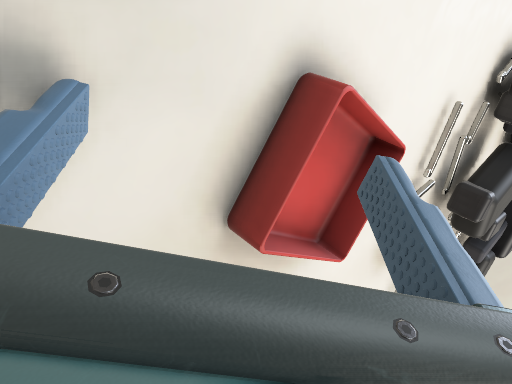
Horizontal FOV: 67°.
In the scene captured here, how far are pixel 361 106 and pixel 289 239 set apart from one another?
112 millimetres

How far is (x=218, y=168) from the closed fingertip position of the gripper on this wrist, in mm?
71

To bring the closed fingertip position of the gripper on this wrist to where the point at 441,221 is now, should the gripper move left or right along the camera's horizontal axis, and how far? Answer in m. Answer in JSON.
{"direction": "right", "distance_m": 0.068}

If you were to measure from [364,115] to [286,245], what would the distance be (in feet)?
0.342

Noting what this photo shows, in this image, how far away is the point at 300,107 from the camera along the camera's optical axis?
0.227m

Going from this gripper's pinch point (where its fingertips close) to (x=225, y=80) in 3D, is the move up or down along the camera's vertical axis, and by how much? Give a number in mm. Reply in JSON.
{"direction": "up", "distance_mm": 38}

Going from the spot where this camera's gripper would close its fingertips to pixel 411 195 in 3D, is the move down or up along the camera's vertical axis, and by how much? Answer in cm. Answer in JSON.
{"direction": "down", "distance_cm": 2.0}

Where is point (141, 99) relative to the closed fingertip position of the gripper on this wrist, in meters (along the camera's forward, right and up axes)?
(0.017, -0.042, 0.021)

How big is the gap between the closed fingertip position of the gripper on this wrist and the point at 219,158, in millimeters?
68

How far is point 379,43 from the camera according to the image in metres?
0.280

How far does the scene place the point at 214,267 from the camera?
0.217ft

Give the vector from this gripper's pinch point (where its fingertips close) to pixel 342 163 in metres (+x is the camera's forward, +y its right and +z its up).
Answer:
(0.164, 0.078, 0.004)

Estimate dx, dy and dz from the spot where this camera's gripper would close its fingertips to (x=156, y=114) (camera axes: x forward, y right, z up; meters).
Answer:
(0.025, -0.038, 0.016)

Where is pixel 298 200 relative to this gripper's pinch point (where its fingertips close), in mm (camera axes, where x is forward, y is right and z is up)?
(141, 40, -25)

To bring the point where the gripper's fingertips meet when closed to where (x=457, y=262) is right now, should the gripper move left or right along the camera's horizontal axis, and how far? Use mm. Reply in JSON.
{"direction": "right", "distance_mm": 64}

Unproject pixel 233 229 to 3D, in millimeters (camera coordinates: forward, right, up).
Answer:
(240, -14, -23)

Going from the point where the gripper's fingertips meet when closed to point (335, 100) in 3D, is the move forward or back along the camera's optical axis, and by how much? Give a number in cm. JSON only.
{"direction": "forward", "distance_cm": 6.3}

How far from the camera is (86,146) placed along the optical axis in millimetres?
160

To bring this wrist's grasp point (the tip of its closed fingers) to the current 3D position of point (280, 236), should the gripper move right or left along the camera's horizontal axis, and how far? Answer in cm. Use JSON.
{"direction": "right", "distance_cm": 2.6}

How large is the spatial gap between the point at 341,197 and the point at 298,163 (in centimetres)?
12.9
